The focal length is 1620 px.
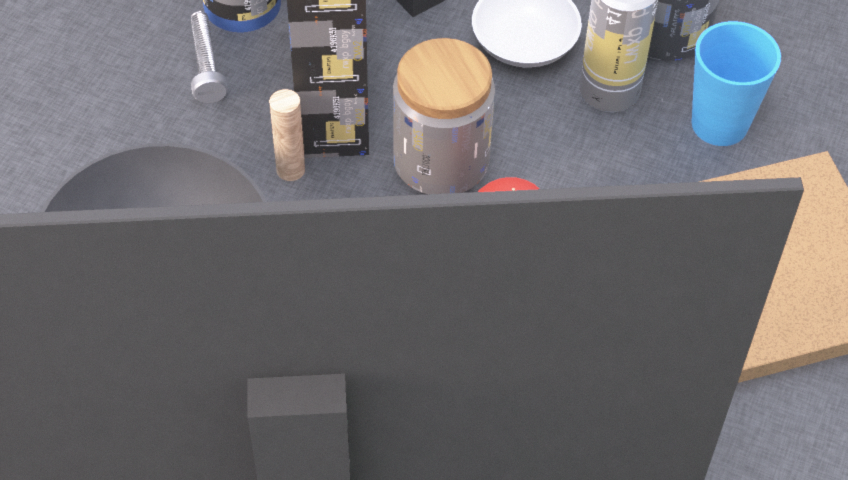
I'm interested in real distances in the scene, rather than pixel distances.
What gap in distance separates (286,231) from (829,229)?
2.080 feet

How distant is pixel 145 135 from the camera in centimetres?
137.0

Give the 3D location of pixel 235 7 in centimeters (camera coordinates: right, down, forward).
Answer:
(-16.5, -20.3, 141.2)

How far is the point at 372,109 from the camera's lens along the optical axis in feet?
4.559

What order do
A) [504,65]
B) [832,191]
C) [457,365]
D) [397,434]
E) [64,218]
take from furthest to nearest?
1. [504,65]
2. [832,191]
3. [397,434]
4. [457,365]
5. [64,218]

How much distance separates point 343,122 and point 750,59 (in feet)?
1.128

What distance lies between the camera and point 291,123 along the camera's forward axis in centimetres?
128.3

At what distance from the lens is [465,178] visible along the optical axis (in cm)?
131.8

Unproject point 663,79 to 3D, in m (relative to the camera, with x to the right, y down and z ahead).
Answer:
(0.209, -0.140, 1.414)

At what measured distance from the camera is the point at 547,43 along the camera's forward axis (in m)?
1.431

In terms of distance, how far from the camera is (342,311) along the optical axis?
2.838 ft

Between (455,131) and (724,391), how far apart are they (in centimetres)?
37.8

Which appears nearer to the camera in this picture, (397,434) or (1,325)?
(1,325)

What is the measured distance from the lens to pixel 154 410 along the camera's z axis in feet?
3.079

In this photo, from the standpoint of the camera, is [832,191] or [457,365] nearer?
[457,365]

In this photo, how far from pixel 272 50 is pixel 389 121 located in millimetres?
131

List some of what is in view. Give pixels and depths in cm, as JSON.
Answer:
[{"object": "bowl", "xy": [526, 30], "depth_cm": 143.9}, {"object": "bolt", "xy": [207, 75], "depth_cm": 136.9}]

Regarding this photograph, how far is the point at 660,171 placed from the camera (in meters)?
1.355
